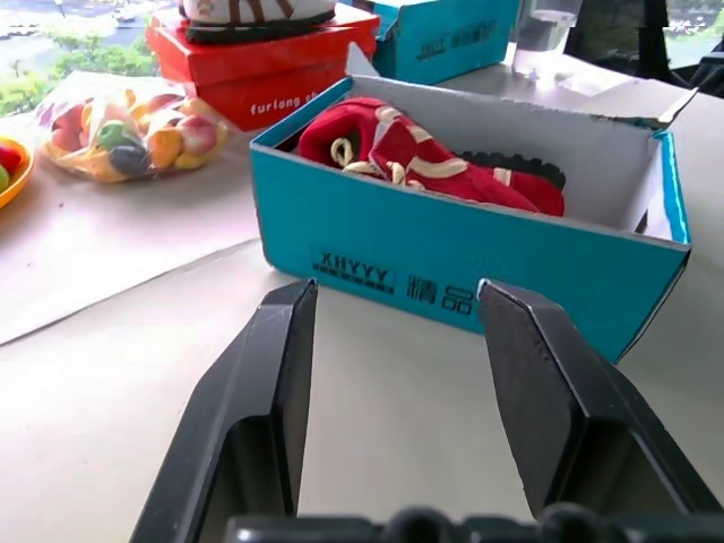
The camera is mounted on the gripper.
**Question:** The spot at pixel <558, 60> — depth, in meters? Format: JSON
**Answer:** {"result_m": 0.550}

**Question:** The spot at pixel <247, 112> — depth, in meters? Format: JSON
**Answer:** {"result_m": 0.390}

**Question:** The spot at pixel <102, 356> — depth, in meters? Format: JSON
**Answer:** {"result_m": 0.228}

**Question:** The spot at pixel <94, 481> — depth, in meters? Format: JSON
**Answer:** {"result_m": 0.180}

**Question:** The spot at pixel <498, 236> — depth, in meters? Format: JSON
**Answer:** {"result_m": 0.194}

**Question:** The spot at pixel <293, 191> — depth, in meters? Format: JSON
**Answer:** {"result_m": 0.230}

